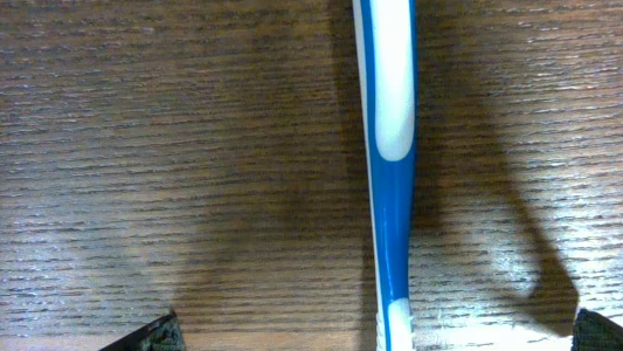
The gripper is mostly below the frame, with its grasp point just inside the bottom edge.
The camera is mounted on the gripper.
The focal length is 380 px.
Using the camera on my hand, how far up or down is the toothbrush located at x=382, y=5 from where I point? up 7.4 centimeters
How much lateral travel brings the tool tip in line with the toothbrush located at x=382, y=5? right 0.3 centimeters
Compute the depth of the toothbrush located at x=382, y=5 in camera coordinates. 6.2 centimeters
